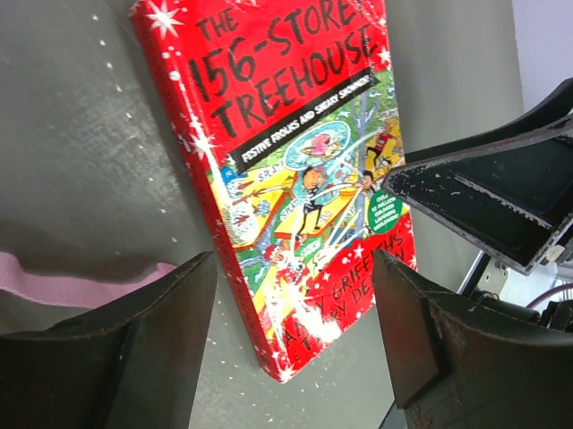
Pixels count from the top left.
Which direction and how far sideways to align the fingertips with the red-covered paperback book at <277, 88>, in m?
left: 0.008 meters

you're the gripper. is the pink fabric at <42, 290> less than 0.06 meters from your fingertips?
no

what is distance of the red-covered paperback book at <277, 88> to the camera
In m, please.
about 0.166 meters

